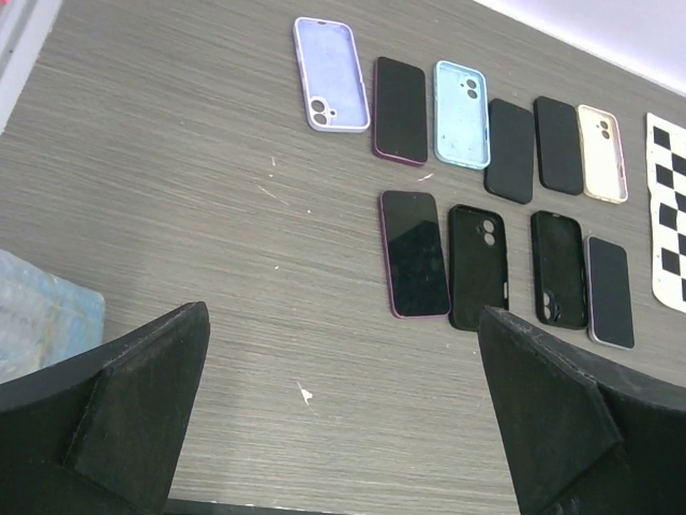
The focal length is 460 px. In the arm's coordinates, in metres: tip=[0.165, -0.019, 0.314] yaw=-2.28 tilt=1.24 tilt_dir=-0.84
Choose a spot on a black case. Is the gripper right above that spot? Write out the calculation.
Black case: pixel (478, 262)
Going straight down, the gripper lands at: (232, 385)
Error right in the picture ≈ 0.275 m
Error up in the picture ≈ 0.148 m
Picture right, in the arm's axes = (cos(yaw), sin(yaw)) = (cos(-2.28), sin(-2.28)) = (-0.651, -0.759)
Picture up, in the arm's axes = (-sin(yaw), cos(yaw)) = (0.759, -0.651)
Move = error right × picture right + error up × picture up = 0.275 × (-0.651, -0.759) + 0.148 × (0.759, -0.651) = (-0.067, -0.305) m
Goal = tip + move = (0.165, -0.019) + (-0.067, -0.305) = (0.098, -0.324) m
Distance to move = √((-0.067)² + (-0.305)²) = 0.312 m
Lined up (within 0.02 m)? 0.312 ≥ 0.02, so no
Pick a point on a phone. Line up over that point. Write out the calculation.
Phone: pixel (412, 240)
Going straight down, the gripper lands at: (232, 385)
Error right in the picture ≈ 0.185 m
Error up in the picture ≈ 0.162 m
Picture right, in the arm's axes = (cos(yaw), sin(yaw)) = (cos(-2.28), sin(-2.28)) = (-0.651, -0.759)
Picture up, in the arm's axes = (-sin(yaw), cos(yaw)) = (0.759, -0.651)
Move = error right × picture right + error up × picture up = 0.185 × (-0.651, -0.759) + 0.162 × (0.759, -0.651) = (0.003, -0.246) m
Goal = tip + move = (0.165, -0.019) + (0.003, -0.246) = (0.168, -0.265) m
Distance to move = √(0.003² + (-0.246)²) = 0.246 m
Lined up already (within 0.02 m)? 0.246 ≥ 0.02, so no
